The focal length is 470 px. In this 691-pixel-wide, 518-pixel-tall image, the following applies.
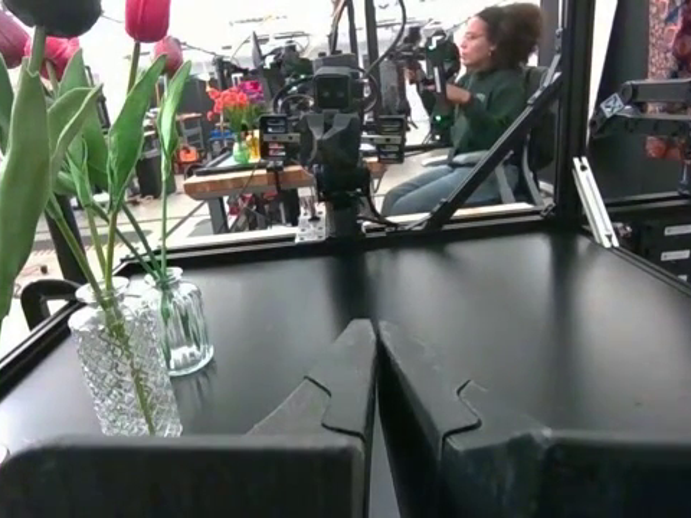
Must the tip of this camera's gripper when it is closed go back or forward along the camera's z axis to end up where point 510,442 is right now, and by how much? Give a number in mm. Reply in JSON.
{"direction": "back", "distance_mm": 65}

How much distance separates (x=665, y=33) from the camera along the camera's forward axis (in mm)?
2646

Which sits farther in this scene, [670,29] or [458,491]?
[670,29]

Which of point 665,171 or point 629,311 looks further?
point 665,171

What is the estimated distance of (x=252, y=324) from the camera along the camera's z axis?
1.785 feet

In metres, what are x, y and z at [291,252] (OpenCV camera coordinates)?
(-0.089, -0.011, 0.763)

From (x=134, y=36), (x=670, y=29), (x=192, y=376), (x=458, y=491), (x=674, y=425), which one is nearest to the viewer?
(x=458, y=491)

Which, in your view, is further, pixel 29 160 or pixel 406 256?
pixel 406 256

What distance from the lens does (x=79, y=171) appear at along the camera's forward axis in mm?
315

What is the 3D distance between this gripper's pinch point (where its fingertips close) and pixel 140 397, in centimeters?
28.2

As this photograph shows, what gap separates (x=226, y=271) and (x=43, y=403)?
1.097ft

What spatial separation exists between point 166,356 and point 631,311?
470mm

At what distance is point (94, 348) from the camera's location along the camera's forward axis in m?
0.316

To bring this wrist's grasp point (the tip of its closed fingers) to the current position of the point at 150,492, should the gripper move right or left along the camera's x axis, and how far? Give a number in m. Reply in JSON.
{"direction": "left", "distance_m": 0.022}

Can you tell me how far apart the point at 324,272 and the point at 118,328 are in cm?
38.0

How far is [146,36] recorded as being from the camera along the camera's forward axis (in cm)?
27.3

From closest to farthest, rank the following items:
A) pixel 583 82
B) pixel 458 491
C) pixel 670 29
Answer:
pixel 458 491 → pixel 583 82 → pixel 670 29

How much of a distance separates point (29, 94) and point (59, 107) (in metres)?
0.096

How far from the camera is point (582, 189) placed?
712 mm

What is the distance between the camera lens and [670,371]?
1.259 ft

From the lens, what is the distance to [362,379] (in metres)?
0.074

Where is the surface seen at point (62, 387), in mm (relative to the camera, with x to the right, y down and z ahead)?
(-279, 127, 449)

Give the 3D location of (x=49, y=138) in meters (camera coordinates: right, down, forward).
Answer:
(-0.111, -0.045, 0.172)

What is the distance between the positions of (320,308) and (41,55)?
1.386ft

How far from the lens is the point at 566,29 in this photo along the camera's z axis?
0.667 meters

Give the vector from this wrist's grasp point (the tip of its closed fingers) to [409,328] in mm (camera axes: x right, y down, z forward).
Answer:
(60, 54, 387)

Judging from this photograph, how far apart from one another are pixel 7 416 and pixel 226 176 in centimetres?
145.4
